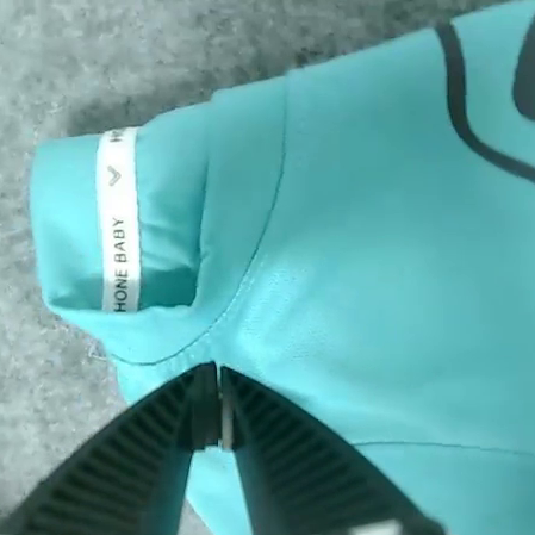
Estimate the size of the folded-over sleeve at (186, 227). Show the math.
True span ≈ 6.6 cm
Endpoints: (38, 270), (274, 202)
Apparent span = √((274 − 38)² + (270 − 202)²) = 246 px
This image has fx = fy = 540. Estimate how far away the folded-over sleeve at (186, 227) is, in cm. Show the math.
Depth = focal length × true span / apparent span = 540 × 6.6 / 246 = 14.5 cm
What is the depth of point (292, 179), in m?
0.143
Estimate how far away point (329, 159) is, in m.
0.143
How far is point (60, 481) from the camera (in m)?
0.090
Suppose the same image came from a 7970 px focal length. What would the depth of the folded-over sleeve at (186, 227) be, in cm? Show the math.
Depth = focal length × true span / apparent span = 7970 × 6.6 / 246 = 213.8 cm
